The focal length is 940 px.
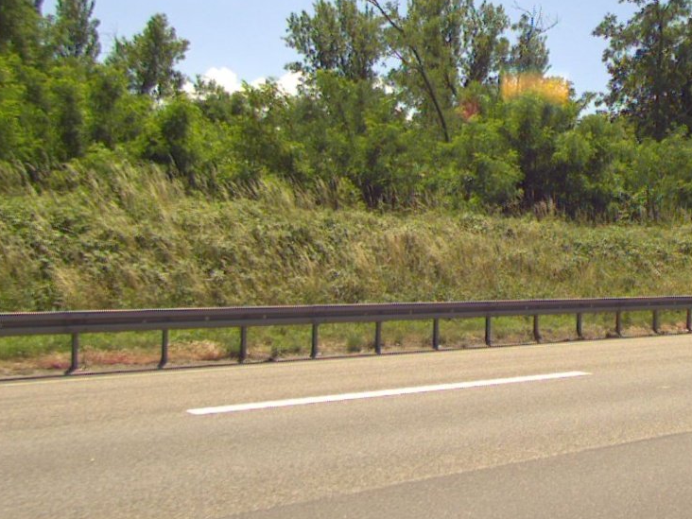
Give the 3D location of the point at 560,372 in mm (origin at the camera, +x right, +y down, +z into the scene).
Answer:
(2999, 1531, 12840)

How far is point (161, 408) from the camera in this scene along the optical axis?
10.0 meters

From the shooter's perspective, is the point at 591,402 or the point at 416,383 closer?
the point at 591,402

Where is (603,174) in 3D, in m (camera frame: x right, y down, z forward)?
(8.98, -2.85, 31.79)

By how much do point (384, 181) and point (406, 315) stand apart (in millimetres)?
13142

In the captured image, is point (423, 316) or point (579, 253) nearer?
point (423, 316)

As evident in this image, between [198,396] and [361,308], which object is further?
[361,308]

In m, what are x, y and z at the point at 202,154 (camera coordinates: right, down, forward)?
(-4.07, -2.92, 28.04)

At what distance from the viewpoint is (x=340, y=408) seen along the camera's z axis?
9.76 metres

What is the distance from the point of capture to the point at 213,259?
59.0ft

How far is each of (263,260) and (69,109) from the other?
372 inches

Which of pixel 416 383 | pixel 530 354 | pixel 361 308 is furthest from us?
pixel 361 308

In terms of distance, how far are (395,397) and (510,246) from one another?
12.7m

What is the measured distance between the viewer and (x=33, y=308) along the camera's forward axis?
15.1 meters

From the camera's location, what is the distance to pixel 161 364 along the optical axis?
14.4 m

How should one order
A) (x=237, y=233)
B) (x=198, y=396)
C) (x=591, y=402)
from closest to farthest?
1. (x=591, y=402)
2. (x=198, y=396)
3. (x=237, y=233)

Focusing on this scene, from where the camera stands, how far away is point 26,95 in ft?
86.3

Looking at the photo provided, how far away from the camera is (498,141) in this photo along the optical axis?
32.2 m

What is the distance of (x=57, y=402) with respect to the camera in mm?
10583

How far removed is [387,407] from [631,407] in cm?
256

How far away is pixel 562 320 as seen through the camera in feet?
67.3

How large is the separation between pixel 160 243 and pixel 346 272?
3.60m

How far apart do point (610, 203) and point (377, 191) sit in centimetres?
796
